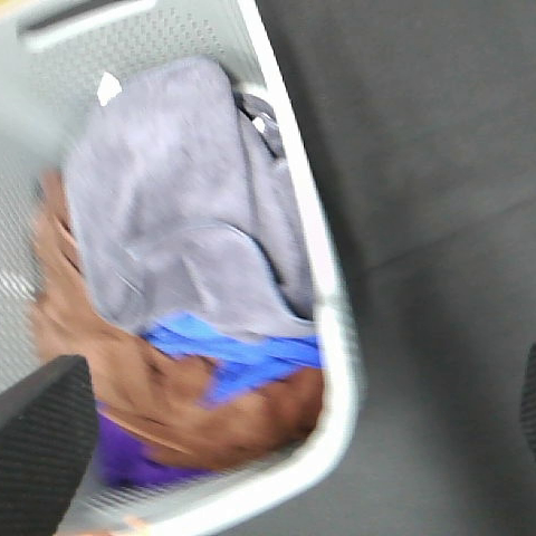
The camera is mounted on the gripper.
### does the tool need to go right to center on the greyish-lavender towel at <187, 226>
nope

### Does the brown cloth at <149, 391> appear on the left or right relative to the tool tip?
left

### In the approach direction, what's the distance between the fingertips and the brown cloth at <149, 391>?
263mm

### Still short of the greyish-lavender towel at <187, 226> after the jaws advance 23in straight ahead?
nope

